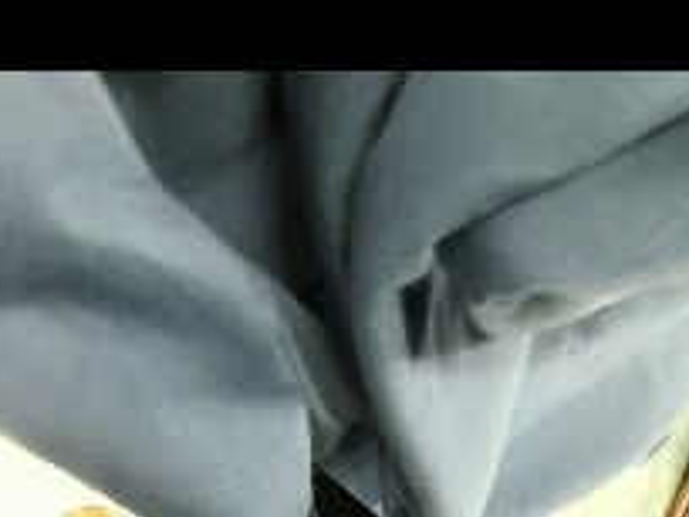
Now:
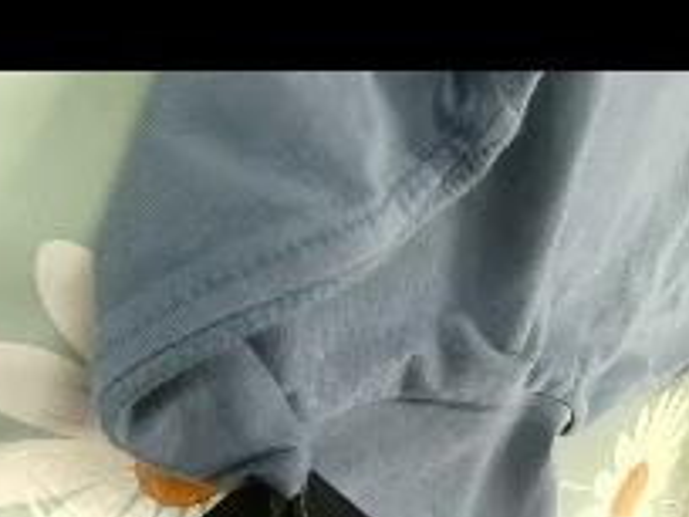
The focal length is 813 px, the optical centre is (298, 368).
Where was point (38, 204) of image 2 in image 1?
out of view
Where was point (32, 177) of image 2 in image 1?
out of view
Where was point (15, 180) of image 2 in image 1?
out of view
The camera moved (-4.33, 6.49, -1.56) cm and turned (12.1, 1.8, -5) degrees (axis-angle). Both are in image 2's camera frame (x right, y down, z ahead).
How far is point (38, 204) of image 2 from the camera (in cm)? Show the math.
Same point in image 1: out of view, so can't triangulate
Estimated depth ≈ 13.3 cm
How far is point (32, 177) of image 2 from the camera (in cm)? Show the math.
Same point in image 1: out of view, so can't triangulate
Estimated depth ≈ 13.0 cm
